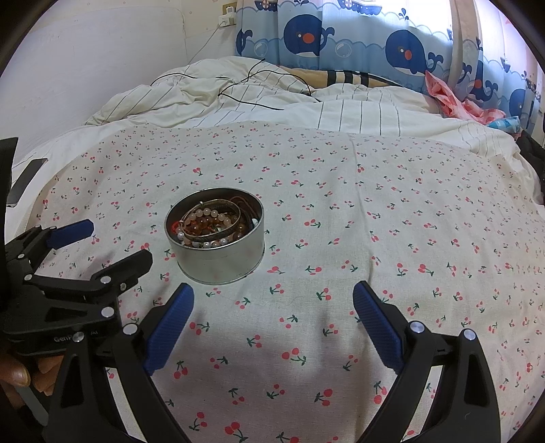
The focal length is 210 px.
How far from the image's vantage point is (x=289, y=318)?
158mm

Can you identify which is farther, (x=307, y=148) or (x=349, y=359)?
(x=307, y=148)

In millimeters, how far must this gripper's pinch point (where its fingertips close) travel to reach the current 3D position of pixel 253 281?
61

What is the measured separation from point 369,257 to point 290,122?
1.414 feet

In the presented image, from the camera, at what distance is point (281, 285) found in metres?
0.18

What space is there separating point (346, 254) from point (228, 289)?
0.375 feet

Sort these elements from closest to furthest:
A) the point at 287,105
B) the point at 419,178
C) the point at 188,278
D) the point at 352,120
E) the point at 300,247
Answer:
the point at 188,278 < the point at 300,247 < the point at 419,178 < the point at 352,120 < the point at 287,105

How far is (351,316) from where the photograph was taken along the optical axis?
0.15 meters

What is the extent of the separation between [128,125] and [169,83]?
25.8 cm

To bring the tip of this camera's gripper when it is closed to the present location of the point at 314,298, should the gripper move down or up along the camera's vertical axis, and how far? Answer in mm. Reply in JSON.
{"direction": "down", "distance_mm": 21}

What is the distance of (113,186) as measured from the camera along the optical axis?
0.32 m

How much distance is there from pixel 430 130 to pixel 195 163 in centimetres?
61.1

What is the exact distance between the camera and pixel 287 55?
0.73m

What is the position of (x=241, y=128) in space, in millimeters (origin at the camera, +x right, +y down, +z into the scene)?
(-78, -238, 460)

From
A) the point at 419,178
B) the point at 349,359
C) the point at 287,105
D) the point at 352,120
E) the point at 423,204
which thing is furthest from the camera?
the point at 287,105

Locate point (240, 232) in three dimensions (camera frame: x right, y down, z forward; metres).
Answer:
(-0.032, 0.004, 0.202)

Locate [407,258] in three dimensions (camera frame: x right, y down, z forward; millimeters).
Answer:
(135, 30, 179)

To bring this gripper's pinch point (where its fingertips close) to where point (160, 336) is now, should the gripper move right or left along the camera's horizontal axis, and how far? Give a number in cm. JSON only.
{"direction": "left", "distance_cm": 4.5}

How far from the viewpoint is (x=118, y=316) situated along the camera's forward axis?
0.234 feet

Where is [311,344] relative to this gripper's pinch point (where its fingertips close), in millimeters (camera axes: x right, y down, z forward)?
(27, 52, 12)

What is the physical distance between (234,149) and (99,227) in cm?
27.9

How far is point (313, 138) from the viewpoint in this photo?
418mm

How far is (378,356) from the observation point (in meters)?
0.12

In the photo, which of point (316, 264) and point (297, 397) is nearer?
point (297, 397)

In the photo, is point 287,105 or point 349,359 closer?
point 349,359

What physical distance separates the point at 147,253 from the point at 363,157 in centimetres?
34.3

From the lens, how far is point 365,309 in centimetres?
8.9
